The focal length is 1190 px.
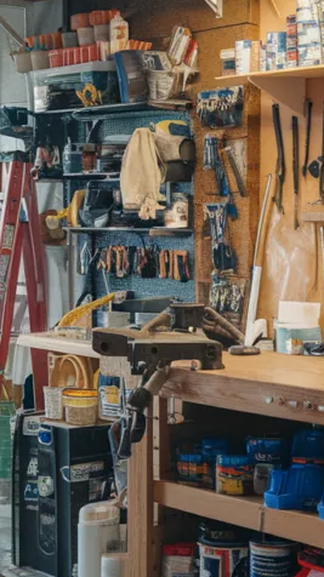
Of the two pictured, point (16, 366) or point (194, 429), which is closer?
point (194, 429)

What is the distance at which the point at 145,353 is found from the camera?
151 inches

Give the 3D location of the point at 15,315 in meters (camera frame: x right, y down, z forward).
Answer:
(-0.73, 0.14, 5.92)

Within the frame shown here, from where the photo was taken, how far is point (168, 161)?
4.92m

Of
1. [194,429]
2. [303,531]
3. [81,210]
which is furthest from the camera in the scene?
[81,210]

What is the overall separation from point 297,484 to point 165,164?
167 centimetres

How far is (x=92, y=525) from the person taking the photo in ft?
14.3

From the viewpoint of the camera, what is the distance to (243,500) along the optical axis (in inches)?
152

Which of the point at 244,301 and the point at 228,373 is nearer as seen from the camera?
the point at 228,373

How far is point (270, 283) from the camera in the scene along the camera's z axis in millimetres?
4686

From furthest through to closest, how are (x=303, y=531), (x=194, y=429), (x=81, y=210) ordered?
(x=81, y=210), (x=194, y=429), (x=303, y=531)

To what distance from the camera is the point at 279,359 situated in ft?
13.9

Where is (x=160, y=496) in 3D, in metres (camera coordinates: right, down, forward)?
(-0.01, 0.71, 4.15)

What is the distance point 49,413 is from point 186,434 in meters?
0.82

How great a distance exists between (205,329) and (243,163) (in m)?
0.85

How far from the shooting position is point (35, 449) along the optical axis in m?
4.82

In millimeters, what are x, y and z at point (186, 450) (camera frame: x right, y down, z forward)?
(84, 565, 4222)

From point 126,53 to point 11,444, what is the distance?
6.48ft

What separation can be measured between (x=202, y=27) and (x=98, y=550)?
7.04 ft

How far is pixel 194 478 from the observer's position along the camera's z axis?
13.7 ft

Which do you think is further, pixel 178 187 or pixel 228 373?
pixel 178 187

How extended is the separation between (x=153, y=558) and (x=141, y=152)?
65.1 inches

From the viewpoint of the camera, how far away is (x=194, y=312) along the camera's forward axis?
410 centimetres
